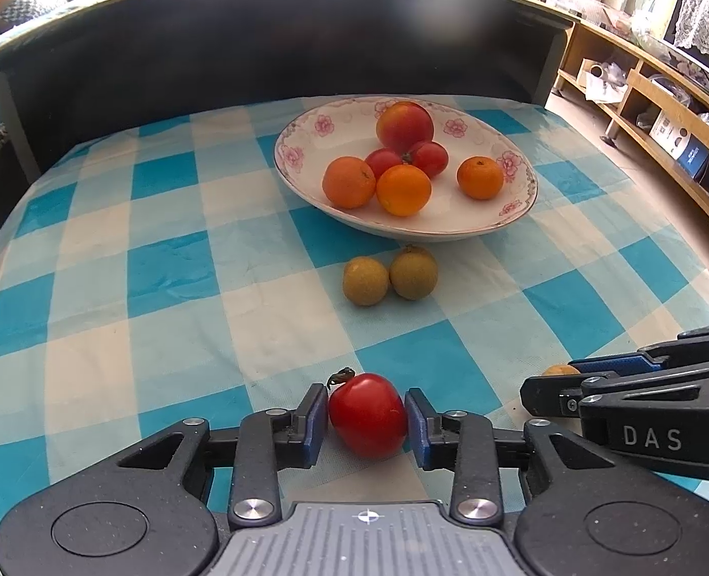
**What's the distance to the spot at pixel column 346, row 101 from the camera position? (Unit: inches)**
It's about 11.6 inches away.

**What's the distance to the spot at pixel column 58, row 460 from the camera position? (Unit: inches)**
It's about 4.9 inches away.

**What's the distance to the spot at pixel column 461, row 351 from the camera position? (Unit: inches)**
It's about 7.5 inches away.

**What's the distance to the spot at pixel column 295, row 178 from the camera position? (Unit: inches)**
It's about 9.1 inches away.

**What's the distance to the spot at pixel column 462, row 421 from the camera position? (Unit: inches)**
It's about 3.9 inches away.

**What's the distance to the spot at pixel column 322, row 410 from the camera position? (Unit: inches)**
It's about 5.0 inches away.

